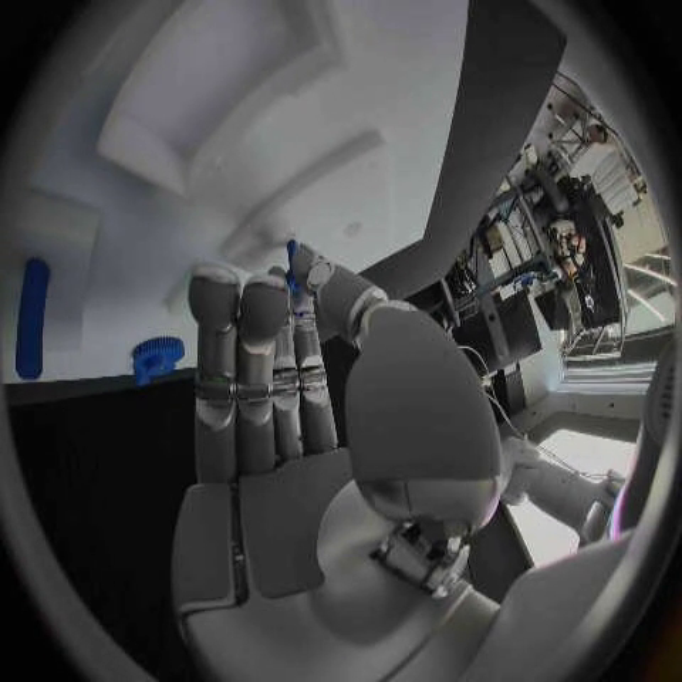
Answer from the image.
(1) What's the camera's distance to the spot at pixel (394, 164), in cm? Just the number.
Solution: 10.2
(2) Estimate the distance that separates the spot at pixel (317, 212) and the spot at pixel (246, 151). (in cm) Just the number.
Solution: 5.9
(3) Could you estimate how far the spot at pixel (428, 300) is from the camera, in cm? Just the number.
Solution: 126.6
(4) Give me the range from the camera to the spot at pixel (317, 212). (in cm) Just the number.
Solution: 11.4
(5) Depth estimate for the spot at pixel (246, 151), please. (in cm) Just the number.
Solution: 6.2
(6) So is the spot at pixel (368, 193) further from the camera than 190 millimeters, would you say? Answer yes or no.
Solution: No.
